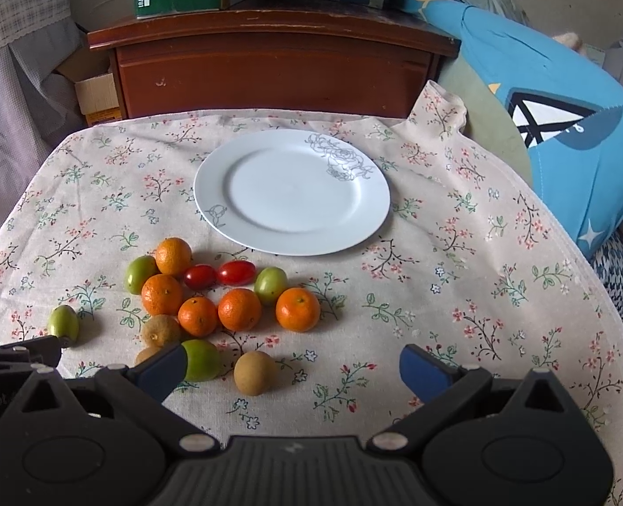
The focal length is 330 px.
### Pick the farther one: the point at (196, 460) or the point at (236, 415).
point at (236, 415)

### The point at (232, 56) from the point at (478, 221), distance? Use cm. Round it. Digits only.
37

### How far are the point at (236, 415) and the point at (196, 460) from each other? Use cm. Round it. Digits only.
17

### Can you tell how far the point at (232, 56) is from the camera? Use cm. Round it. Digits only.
36

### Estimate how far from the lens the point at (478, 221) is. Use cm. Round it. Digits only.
35

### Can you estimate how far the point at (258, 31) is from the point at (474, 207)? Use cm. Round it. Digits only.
33

